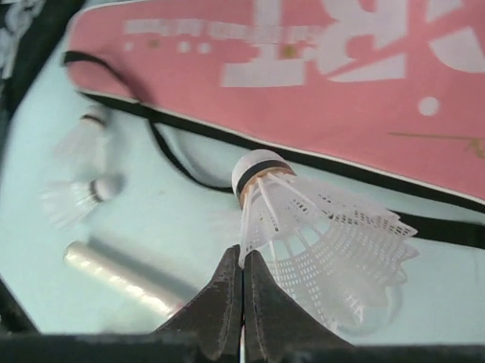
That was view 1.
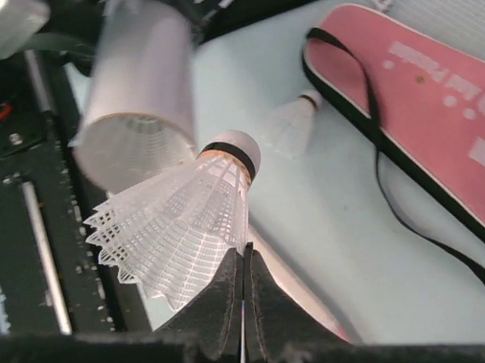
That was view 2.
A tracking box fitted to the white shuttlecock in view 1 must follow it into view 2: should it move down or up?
up
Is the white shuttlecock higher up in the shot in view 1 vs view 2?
no
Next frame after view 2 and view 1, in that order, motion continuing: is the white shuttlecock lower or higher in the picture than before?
lower
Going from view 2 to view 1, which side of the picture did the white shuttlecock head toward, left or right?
left
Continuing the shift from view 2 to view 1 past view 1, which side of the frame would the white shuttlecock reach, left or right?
left
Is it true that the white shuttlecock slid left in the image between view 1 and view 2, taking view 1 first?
no
